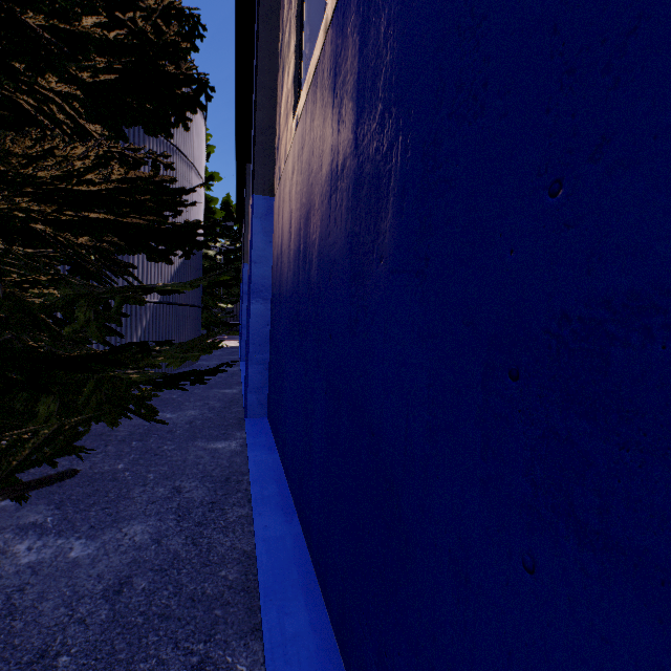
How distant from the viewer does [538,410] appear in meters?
0.86

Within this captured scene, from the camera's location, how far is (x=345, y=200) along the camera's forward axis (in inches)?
97.7

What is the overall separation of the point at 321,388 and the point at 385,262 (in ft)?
5.10

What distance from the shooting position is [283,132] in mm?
6223

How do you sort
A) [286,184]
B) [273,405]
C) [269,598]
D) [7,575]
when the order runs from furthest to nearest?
[273,405] > [286,184] > [7,575] > [269,598]

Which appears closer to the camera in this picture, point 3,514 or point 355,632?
point 355,632

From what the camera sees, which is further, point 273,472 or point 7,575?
point 273,472

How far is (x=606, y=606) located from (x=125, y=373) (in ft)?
12.2

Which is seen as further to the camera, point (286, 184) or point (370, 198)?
point (286, 184)

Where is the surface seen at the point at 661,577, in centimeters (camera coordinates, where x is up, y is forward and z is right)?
(-44, 61, 59)

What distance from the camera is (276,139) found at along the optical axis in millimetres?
7508

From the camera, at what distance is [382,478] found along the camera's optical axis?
68.7 inches

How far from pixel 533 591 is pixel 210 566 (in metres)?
3.21

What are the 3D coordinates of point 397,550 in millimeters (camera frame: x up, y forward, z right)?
(-1003, 1562, 290)

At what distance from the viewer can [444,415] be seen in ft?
4.09

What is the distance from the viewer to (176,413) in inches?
313

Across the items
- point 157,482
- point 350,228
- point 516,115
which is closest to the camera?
point 516,115

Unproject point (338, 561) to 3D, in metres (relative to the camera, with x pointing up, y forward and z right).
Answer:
(-1.63, 2.41, 0.02)

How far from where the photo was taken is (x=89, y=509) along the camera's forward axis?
3.98 meters

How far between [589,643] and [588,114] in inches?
45.8

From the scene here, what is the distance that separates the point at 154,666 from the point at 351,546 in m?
1.56

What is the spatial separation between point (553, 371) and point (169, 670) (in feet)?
9.87

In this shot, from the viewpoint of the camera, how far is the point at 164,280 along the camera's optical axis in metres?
13.0
